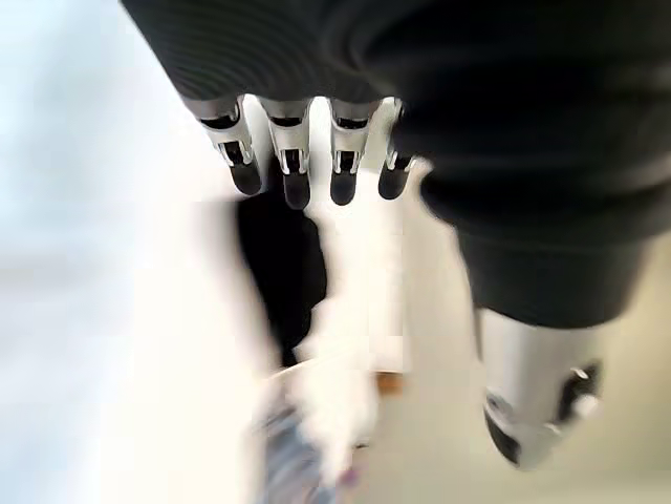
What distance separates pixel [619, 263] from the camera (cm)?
6.5 centimeters.
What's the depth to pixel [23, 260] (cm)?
20.8 centimeters.
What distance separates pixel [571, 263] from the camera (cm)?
6.7 centimeters.
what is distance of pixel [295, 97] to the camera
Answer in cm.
7.6 centimeters.
